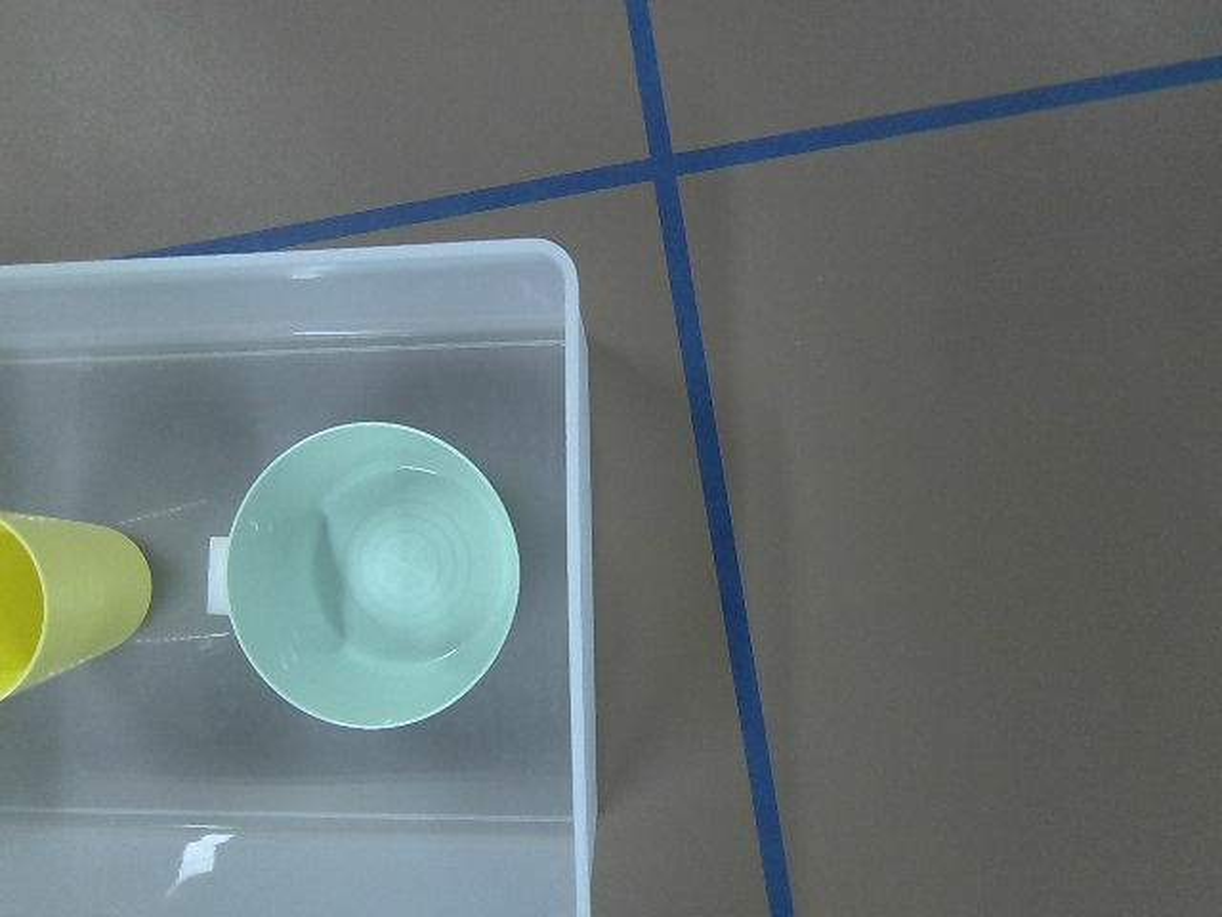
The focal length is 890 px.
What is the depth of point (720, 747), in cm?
37.7
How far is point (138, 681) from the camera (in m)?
0.403
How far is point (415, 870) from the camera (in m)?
0.363
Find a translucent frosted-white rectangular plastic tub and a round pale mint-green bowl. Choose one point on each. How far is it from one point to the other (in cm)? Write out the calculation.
Translucent frosted-white rectangular plastic tub: pixel (167, 788), depth ≈ 39.9 cm
Round pale mint-green bowl: pixel (371, 539), depth ≈ 39.5 cm
Difference in the image plane ≈ 14.6 cm
Depth difference = 39.9 - 39.5 = 0.4 cm
Distance = √(difference in the image plane² + depth difference²) = √(14.6² + 0.4²) = 14.6 cm
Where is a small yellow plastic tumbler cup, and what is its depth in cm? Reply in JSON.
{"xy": [73, 577], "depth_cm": 34.8}
